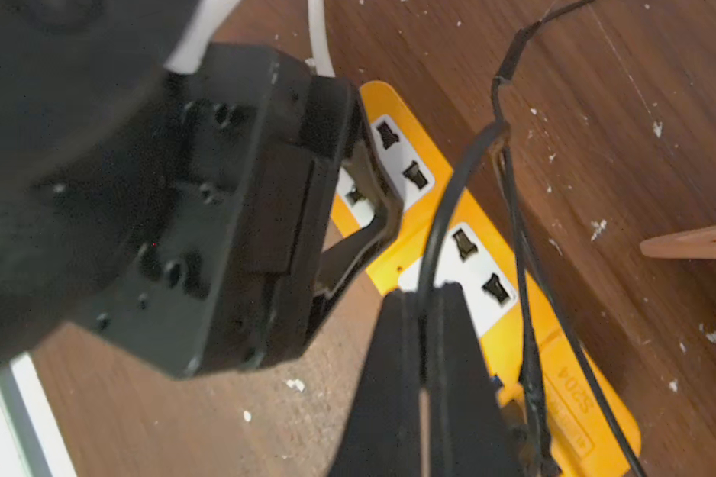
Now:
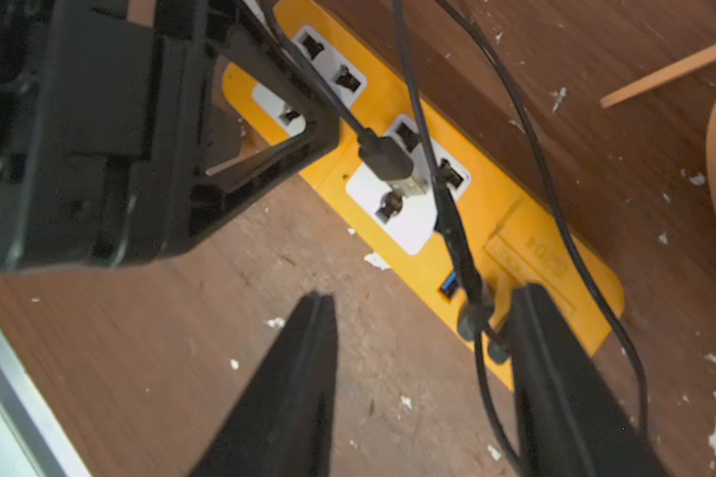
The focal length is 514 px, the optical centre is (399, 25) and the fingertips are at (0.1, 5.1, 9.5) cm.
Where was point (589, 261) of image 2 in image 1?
[613, 403]
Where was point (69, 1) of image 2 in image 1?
[263, 131]
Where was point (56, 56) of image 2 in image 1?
[248, 182]
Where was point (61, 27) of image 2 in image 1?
[255, 155]
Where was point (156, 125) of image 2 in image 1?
[298, 242]
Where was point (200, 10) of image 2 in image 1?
[343, 131]
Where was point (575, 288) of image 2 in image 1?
[599, 426]
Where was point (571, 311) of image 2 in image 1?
[591, 447]
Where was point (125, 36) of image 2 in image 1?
[294, 161]
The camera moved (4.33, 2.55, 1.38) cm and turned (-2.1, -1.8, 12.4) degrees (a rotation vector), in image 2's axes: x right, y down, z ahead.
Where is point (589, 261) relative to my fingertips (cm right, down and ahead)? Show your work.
Same point in image 1: (613, 403)
Lens distortion: small
Corrected for the turn = (613, 403) rotated by (2.1, 1.8, -12.4) degrees = (701, 325)
Disparity in x = 701 - 589 = 112 px
Pixels from centre = 701 - 399 = 302 px
Depth = (focal length * move right - pixels from centre * move ahead) / disparity = (514 * 4.33 - 302 * 1.38) / 112 = (2225.62 - 416.76) / 112 = 1808.86 / 112 = 16.2 cm
Right of the camera ~ 6.0 cm
Down from the camera ~ 6.9 cm
Offset = (right, down, depth) - fingertips = (6.0, 6.9, 16.2) - (0.1, 5.1, 9.5) = (5.9, 1.8, 6.7) cm
If I closed now, would that point be between the fingertips? no
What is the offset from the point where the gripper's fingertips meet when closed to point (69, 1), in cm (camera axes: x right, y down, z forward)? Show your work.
Same point in image 1: (263, 131)
Lens distortion: small
Corrected for the turn = (263, 131) rotated by (2.1, 1.8, -12.4) degrees = (304, 135)
Disparity in x = 304 - 69 = 235 px
Pixels from centre = 304 - 399 = -95 px
Depth = (focal length * move right - pixels from centre * move ahead) / disparity = (514 * 4.33 - (-95) * 1.38) / 235 = (2225.62 - (-131.1)) / 235 = 2356.72 / 235 = 10.0 cm
Right of the camera = (x - centre x) * depth / focal length = (69 - 399) * 10.0 / 514 = -6.4 cm
Down from the camera = (y - centre y) * depth / focal length = (1 - 25) * 10.0 / 514 = -0.5 cm
Offset = (right, down, depth) - fingertips = (-6.4, -0.5, 10.0) - (0.1, 5.1, 9.5) = (-6.5, -5.6, 0.5) cm
If I closed now, would that point be between the fingertips? no
